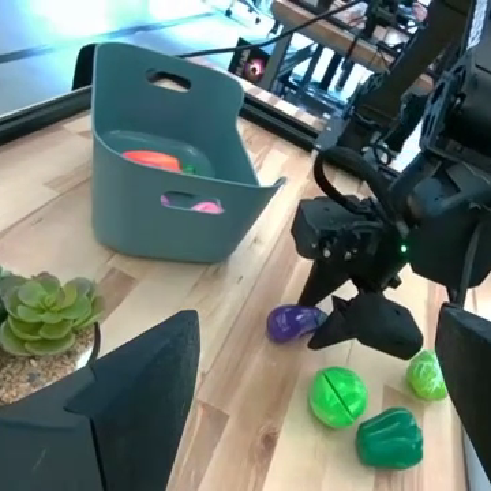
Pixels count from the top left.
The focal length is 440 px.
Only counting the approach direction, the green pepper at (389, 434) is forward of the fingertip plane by 19.5 centimeters.
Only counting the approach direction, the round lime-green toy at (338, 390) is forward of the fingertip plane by 21.1 centimeters.
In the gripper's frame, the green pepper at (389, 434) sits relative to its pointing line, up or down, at 21.3 centimeters down.
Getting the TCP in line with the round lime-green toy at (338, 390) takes 4.3 centimeters right and 18.1 centimeters down.
